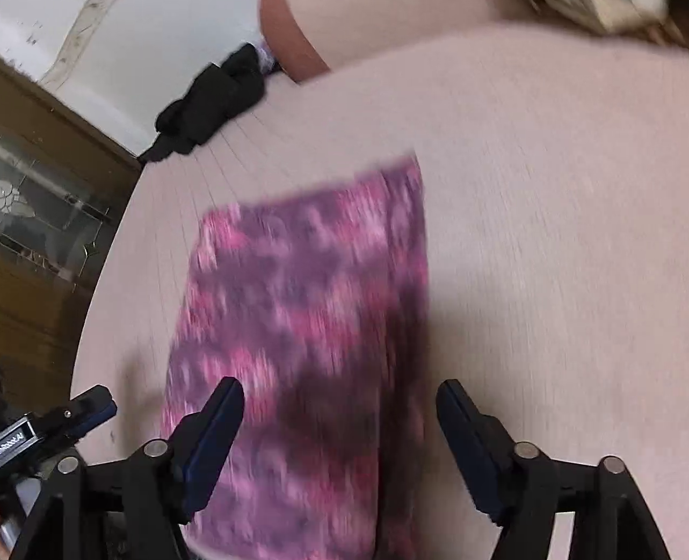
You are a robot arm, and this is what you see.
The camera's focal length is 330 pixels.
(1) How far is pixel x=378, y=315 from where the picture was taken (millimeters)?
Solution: About 192 millimeters
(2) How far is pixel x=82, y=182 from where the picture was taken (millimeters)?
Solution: About 876 millimeters
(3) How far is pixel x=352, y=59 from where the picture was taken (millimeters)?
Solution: About 490 millimeters
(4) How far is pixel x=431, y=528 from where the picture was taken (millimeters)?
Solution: About 146 millimeters
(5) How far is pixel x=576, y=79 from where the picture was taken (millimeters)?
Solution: About 229 millimeters
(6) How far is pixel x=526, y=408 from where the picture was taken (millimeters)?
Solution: About 154 millimeters
